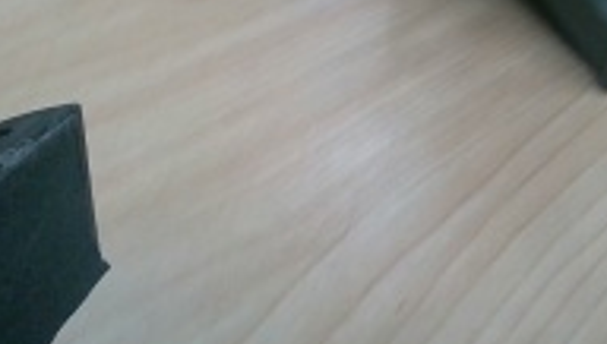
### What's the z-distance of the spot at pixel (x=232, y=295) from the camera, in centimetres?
The camera is 15.9 cm from the spot at pixel (x=232, y=295).

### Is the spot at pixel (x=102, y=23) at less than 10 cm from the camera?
Nope.

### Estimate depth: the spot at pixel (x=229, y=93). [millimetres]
Close to 191 mm.

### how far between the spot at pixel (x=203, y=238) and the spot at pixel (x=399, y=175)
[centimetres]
Roughly 5.2 cm.

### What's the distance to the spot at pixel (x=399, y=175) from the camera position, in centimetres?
Looks like 17.8 cm.

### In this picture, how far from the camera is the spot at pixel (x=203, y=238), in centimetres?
It's 16.7 cm away.

